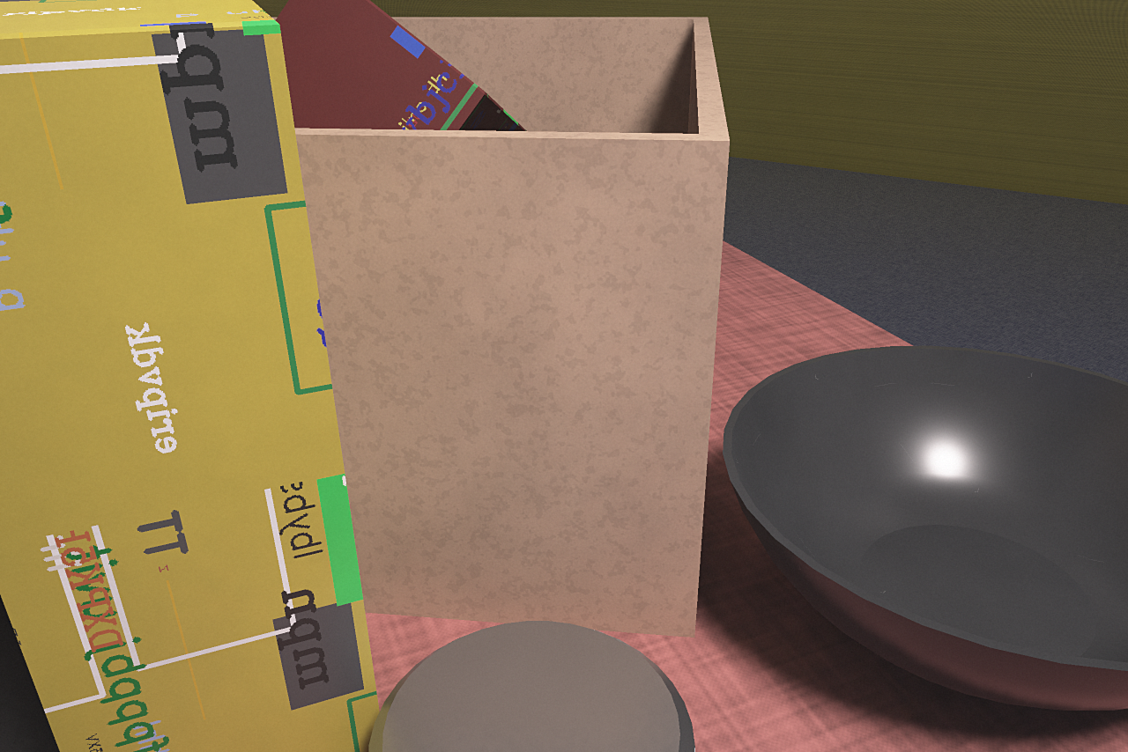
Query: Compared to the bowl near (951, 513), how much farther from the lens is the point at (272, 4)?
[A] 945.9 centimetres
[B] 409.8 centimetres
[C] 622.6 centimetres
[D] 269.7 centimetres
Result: B
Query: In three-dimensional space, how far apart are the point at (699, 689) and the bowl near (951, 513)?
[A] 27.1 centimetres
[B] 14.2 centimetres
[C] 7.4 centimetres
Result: B
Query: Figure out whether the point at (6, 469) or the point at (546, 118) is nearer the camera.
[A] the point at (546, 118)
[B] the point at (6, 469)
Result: B
